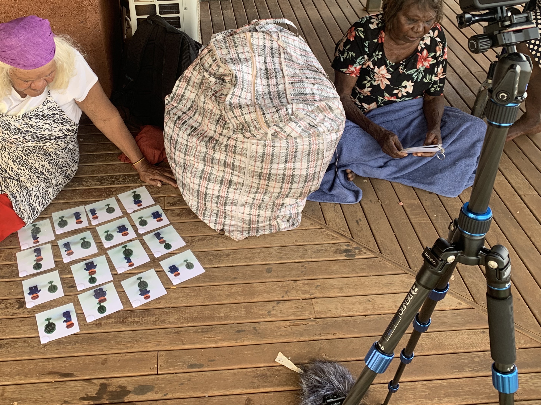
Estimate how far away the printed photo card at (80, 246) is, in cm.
235.0
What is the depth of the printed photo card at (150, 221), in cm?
249.0
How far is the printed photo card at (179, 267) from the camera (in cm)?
226.4
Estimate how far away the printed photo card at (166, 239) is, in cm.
237.7
